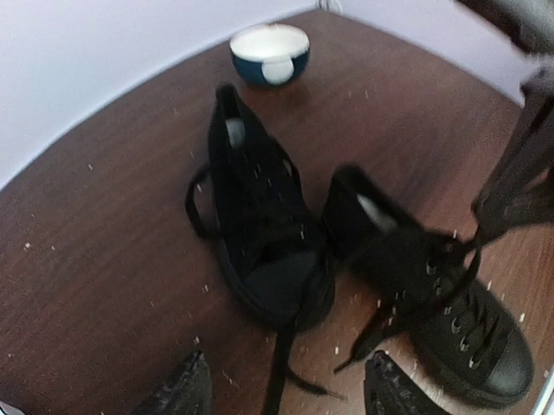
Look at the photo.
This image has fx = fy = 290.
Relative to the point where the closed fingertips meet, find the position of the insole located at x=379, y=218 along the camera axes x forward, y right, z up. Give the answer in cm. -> [12.0, 7.1, 5.1]
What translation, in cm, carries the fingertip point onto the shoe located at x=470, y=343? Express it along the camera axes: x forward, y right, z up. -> [7.4, 13.3, -3.9]
